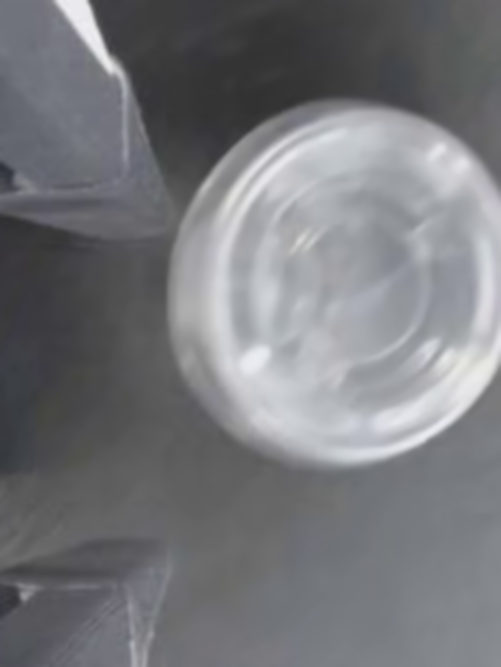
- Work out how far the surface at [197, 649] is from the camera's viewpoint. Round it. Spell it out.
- nineteen centimetres
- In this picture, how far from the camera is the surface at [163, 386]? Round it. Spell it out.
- eighteen centimetres
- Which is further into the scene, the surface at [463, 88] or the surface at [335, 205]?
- the surface at [463, 88]
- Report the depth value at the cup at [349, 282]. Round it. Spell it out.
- seventeen centimetres
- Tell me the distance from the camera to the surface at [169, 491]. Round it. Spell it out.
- eighteen centimetres
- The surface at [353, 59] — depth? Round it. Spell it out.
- nineteen centimetres
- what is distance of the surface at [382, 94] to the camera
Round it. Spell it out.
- nineteen centimetres
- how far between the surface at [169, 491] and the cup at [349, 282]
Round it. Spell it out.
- four centimetres
